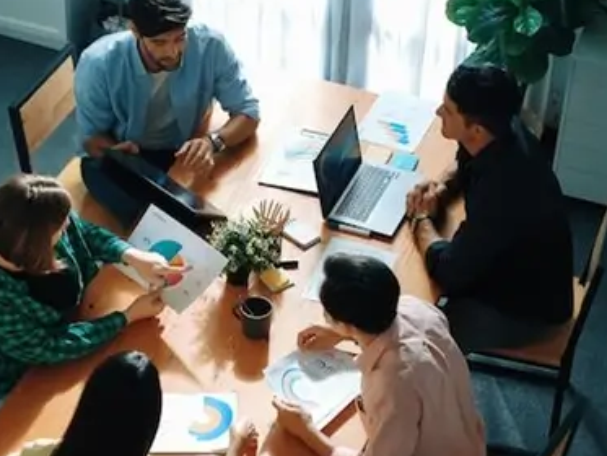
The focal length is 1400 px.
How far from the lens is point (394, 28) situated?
198 inches

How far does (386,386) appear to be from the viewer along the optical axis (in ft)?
9.01

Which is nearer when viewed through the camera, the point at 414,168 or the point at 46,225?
the point at 46,225

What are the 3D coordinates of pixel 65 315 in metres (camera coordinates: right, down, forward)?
(-0.53, 0.20, 3.14)

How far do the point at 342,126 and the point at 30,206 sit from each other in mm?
937

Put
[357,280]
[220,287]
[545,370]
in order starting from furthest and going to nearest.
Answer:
[545,370]
[220,287]
[357,280]

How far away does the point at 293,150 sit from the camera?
12.3 ft

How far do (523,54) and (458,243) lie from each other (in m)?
1.26

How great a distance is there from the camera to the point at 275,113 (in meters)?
3.90

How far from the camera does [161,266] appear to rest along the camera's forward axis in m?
3.17

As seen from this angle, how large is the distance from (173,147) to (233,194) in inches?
15.6

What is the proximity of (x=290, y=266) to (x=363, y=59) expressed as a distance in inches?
75.4

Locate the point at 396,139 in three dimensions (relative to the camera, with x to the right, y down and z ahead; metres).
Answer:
(0.25, -0.24, 3.82)

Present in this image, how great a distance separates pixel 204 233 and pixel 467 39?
157 centimetres

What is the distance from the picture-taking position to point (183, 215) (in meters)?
3.40

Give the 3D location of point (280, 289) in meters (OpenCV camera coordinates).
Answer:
(-0.05, 0.14, 3.25)

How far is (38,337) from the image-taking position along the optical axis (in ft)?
9.81

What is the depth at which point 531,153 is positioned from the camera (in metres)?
3.38

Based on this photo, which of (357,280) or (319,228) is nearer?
(357,280)

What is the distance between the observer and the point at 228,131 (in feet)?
12.2

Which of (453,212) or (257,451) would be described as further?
(453,212)

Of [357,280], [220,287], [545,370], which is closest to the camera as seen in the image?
[357,280]

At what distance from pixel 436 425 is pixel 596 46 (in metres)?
2.09
